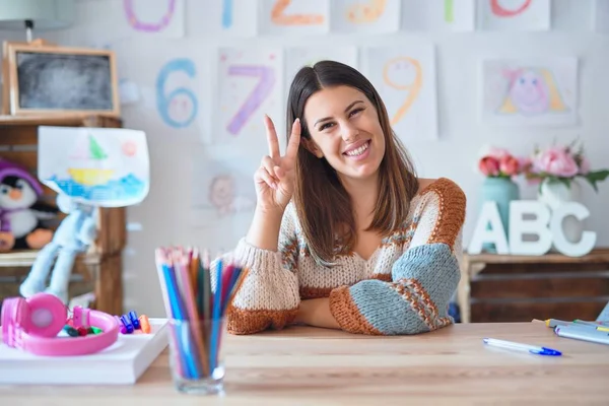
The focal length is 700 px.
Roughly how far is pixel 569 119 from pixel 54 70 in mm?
1892

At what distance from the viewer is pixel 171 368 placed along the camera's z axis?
33.3 inches

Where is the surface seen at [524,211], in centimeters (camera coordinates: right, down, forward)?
(76, 3, 242)

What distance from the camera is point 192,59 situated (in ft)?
8.67

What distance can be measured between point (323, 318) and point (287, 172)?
10.9 inches

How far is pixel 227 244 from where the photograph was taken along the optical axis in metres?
2.67

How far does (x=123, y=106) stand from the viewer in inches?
104

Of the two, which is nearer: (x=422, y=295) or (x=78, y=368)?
(x=78, y=368)

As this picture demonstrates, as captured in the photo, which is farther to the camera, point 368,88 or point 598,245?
point 598,245

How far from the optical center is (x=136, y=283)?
8.77 ft

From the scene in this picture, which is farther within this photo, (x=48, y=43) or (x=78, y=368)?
(x=48, y=43)

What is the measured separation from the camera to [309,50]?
104 inches

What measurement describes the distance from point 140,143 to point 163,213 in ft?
1.09

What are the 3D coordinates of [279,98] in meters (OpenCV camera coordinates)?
(-0.09, -0.39, 2.64)

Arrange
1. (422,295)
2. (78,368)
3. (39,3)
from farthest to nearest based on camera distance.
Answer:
1. (39,3)
2. (422,295)
3. (78,368)

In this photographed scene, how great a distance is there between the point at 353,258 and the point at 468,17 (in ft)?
4.92

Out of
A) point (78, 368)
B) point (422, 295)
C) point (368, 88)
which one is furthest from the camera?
point (368, 88)

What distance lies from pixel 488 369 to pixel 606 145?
6.62ft

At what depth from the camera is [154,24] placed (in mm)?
2633

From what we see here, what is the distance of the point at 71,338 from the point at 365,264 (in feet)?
2.36

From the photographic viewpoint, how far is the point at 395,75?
2.64m

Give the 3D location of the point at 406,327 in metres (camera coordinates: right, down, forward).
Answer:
(0.17, 0.20, 1.15)

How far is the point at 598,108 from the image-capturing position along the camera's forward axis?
2674 mm
